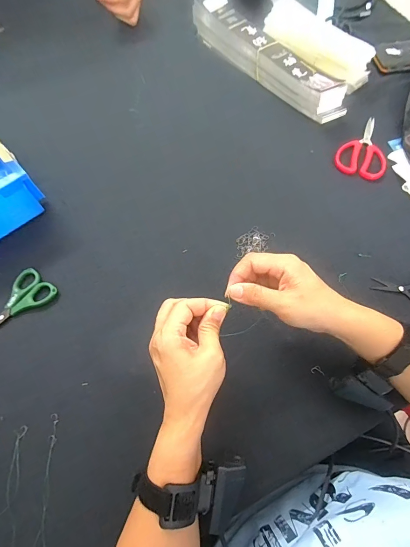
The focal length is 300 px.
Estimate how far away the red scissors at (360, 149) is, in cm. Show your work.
Edge pixels: (371, 117), (371, 182)
Real size parallel to the image plane ≈ 11.3 cm
Apparent size = 182 - 117 = 65 px
Depth = focal length * real size / apparent size = 300 * 11.3 / 65 = 52.2 cm
